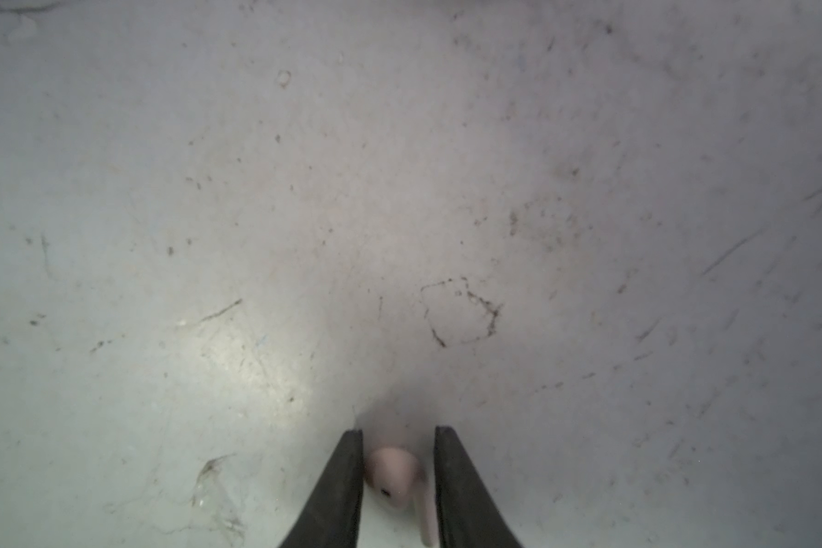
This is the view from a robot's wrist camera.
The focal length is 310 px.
Needed: the hand-frame displacement taking the fingertips to the loose earbud at (390, 471).
Answer: left 0.002 m, then down 0.006 m, then back 0.003 m
